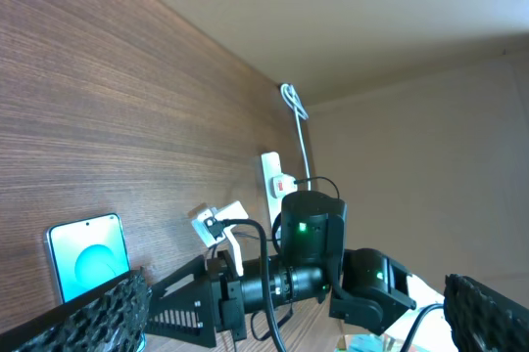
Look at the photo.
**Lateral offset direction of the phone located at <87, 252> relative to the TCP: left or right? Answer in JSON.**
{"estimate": "left"}

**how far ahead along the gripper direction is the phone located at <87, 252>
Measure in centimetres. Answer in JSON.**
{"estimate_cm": 15.9}

